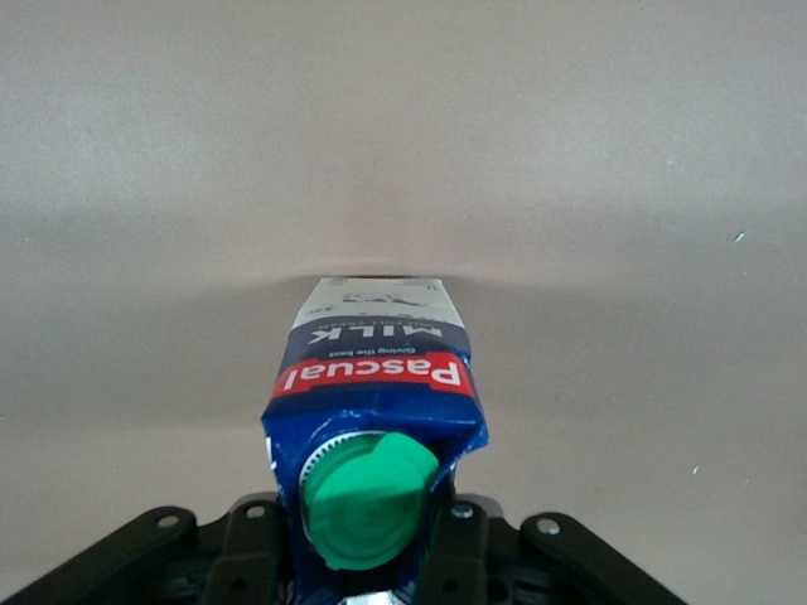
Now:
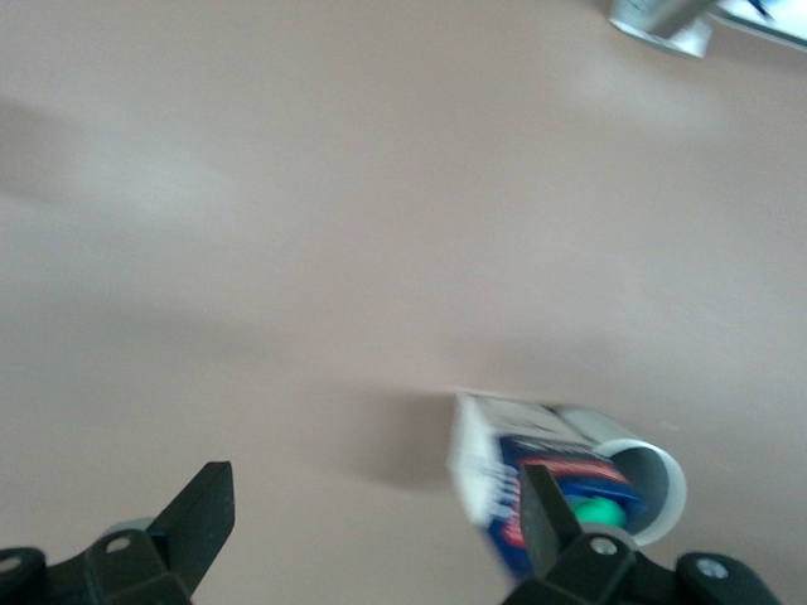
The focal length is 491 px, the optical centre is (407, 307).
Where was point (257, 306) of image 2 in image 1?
[158, 208]
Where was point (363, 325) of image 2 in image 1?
[307, 199]
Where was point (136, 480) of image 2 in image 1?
[86, 463]
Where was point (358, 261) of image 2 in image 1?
[274, 109]
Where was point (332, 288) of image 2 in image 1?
[249, 156]
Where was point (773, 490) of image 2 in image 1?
out of view
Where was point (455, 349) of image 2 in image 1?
[440, 201]
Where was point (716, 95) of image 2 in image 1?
out of view
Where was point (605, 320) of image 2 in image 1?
[641, 110]
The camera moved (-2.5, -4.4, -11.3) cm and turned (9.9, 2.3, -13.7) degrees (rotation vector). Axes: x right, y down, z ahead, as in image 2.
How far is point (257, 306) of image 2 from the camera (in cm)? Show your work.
Same point in image 1: (158, 208)
Lens distortion: small
Corrected for the turn = (158, 208) rotated by (-9.9, -2.3, 13.7) degrees = (161, 235)
Parallax in x = 161 - 257 = -96 px
Pixels from centre = 161 - 407 = -246 px
Depth = (focal length * move right - pixels from centre * move ahead) / parallax = (491 * (-2.5) - (-246) * (-11.3)) / (-96) = (-1227.5 - 2779.8) / (-96) = -4007.3 / (-96) = 41.7 cm
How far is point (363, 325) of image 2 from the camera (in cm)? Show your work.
Same point in image 1: (307, 199)
Lens distortion: small
Corrected for the turn = (307, 199) rotated by (-9.9, -2.3, 13.7) degrees = (307, 262)
Parallax in y = 262 - 325 = -63 px
Pixels from centre = 262 - 307 = -45 px
Depth = (focal length * move down - pixels from centre * move ahead) / parallax = (491 * (-4.4) - (-45) * (-11.3)) / (-63) = (-2160.4 - 508.5) / (-63) = -2668.9 / (-63) = 42.4 cm
